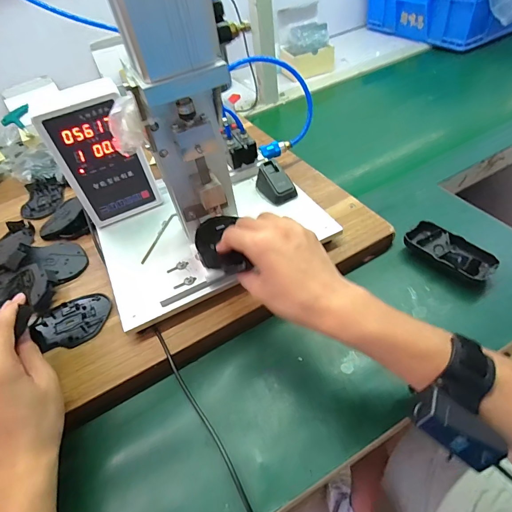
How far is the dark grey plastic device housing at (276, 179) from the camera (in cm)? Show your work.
Edge pixels: (259, 164), (290, 200)
Actual size ≈ 7.1 cm
Size in pixels = √((290 − 259)² + (200 − 164)²) = 48 px
Focal length ≈ 350 px
Distance from the camera = focal length × actual size ÷ size in pixels = 350 × 7.1 ÷ 48 = 51.8 cm
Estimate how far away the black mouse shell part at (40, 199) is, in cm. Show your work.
Edge pixels: (24, 186), (65, 186)
Actual size ≈ 7.5 cm
Size in pixels = 65 − 24 = 41 px
Distance from the camera = focal length × actual size ÷ size in pixels = 350 × 7.5 ÷ 41 = 64.0 cm
